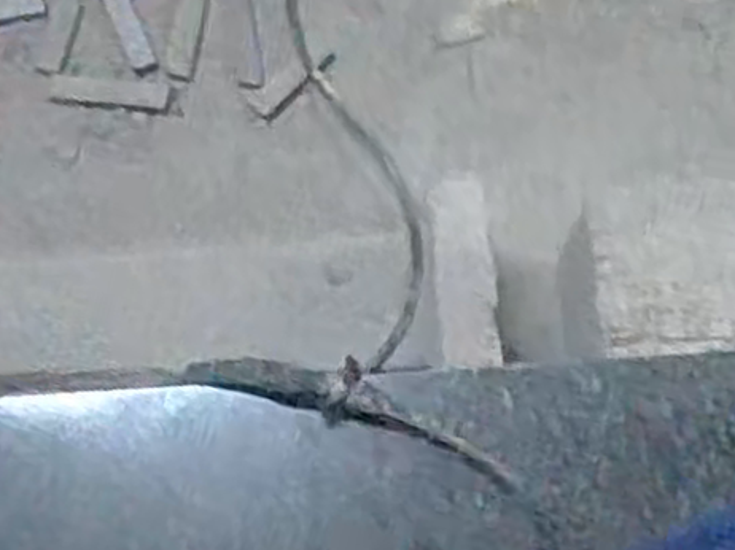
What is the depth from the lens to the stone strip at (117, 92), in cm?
83.2
